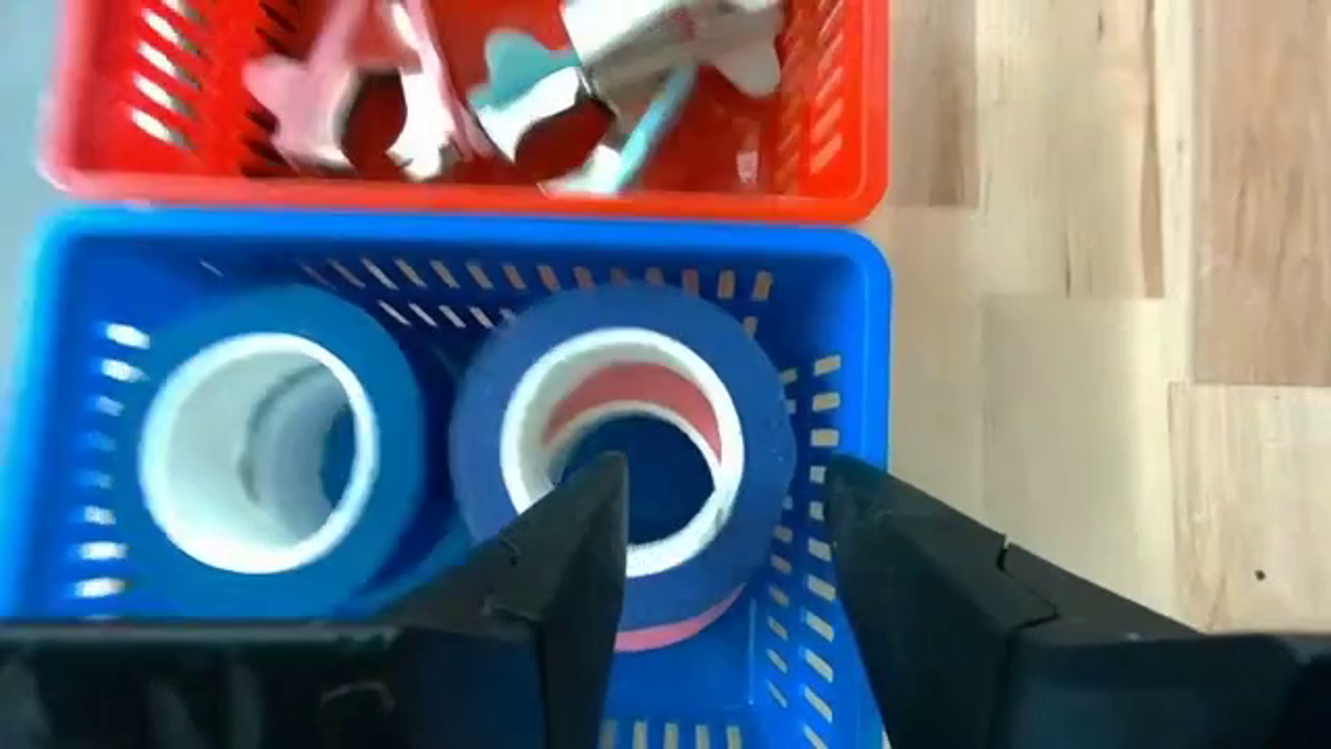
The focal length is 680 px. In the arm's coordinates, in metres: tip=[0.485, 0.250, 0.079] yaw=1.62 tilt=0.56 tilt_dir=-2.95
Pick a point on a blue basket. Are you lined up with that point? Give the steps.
Blue basket: pixel (760, 685)
Where the gripper would land: (732, 499)
Error right in the picture ≈ 0.005 m
Error up in the picture ≈ -0.041 m
Picture right, in the arm's axes = (cos(yaw), sin(yaw)) = (cos(1.62), sin(1.62)) = (-0.049, 0.999)
Picture up, in the arm's axes = (-sin(yaw), cos(yaw)) = (-0.999, -0.049)
Move = error right * picture right + error up * picture up = 0.005 * (-0.049, 0.999) + (-0.041) * (-0.999, -0.049) = (0.041, 0.007) m
Target = tip + move = (0.485, 0.250) + (0.041, 0.007) = (0.526, 0.257) m
Length of the move = sqrt(0.041^2 + 0.007^2) = 0.042 m
Lined up (within 0.02 m)? 0.042 >= 0.02, so no
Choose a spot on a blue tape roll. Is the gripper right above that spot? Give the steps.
Blue tape roll: pixel (279, 415)
Where the gripper would land: (732, 499)
Error right in the picture ≈ -0.096 m
Error up in the picture ≈ 0.018 m
Picture right, in the arm's axes = (cos(yaw), sin(yaw)) = (cos(1.62), sin(1.62)) = (-0.049, 0.999)
Picture up, in the arm's axes = (-sin(yaw), cos(yaw)) = (-0.999, -0.049)
Move = error right * picture right + error up * picture up = -0.096 * (-0.049, 0.999) + 0.018 * (-0.999, -0.049) = (-0.013, -0.097) m
Target = tip + move = (0.485, 0.250) + (-0.013, -0.097) = (0.472, 0.153) m
Length of the move = sqrt((-0.013)^2 + (-0.097)^2) = 0.098 m
Lined up (within 0.02 m)? 0.098 >= 0.02, so no
